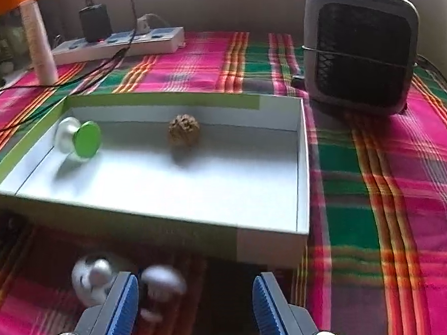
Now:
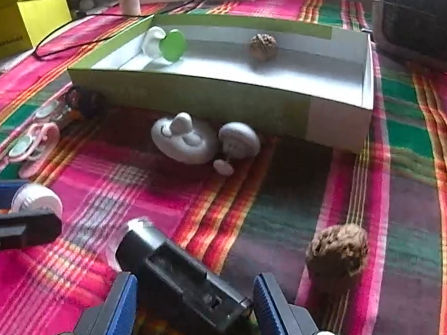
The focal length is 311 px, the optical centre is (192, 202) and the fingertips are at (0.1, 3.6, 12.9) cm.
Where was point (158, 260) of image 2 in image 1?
out of view
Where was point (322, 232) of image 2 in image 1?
out of view
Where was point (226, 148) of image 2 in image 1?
[151, 294]
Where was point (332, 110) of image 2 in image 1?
[263, 238]
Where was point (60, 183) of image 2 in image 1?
out of view
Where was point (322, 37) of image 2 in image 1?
[249, 108]
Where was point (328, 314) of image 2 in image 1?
out of view
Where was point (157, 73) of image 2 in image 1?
[70, 203]
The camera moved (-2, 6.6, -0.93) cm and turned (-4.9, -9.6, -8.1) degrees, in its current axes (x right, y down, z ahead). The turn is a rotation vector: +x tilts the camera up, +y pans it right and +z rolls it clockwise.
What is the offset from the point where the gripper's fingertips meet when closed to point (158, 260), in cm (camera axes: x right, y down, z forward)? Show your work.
In image 1: out of view, so can't triangulate
Estimated depth ~ 12.5 cm
Right of the camera = (x - centre x) * depth / focal length = (158 - 192) * 12.5 / 311 = -1.4 cm
Down from the camera = (y - centre y) * depth / focal length = (260 - 202) * 12.5 / 311 = 2.3 cm
From the fingertips = (right, down, depth) - fingertips = (-1.4, 2.3, 12.5) - (0.1, 3.6, 12.9) = (-1.5, -1.3, -0.4) cm
Between the fingers? maybe
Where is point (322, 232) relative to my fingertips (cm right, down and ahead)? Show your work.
In image 1: out of view, so can't triangulate
Estimated depth ~ 12.3 cm
Right of the camera ~ 5.5 cm
Down from the camera ~ 1.3 cm
From the fingertips = (right, down, depth) - fingertips = (5.5, 1.3, 12.3) - (0.1, 3.6, 12.9) = (5.4, -2.3, -0.6) cm
Between the fingers? no
